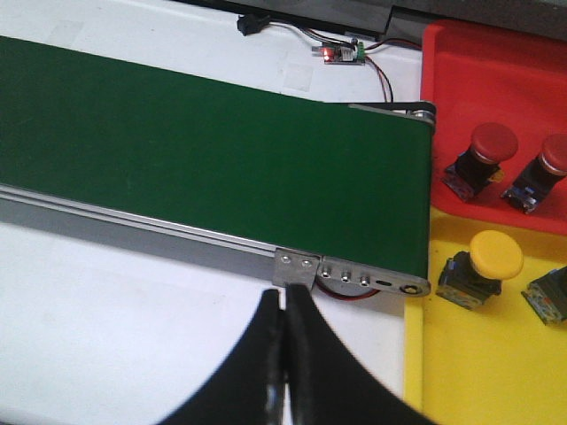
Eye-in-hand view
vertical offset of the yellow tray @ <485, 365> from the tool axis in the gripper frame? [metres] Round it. The TCP, moving up or down in the gripper's own frame to center on the yellow tray @ <485, 365>, needs to go 0.17 m down.
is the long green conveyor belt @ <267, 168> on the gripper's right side No
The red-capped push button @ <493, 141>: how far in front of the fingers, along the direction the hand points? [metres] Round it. 0.26 m along the approach axis.
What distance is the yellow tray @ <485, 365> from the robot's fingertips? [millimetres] 297 mm.
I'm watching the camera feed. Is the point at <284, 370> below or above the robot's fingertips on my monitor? The point at <284, 370> appears below the robot's fingertips in the picture.
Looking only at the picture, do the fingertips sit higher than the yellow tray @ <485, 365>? Yes.
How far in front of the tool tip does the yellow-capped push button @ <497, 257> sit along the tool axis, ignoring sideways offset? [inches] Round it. 7 in from the fingertips.
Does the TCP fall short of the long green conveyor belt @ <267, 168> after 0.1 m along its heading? Yes
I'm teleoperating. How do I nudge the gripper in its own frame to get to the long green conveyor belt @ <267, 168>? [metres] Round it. Move the gripper 0.02 m left, 0.03 m down and 0.24 m forward.
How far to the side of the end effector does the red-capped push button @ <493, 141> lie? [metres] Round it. Best guess: 0.17 m right.
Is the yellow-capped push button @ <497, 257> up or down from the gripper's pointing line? It's down in the gripper's frame.
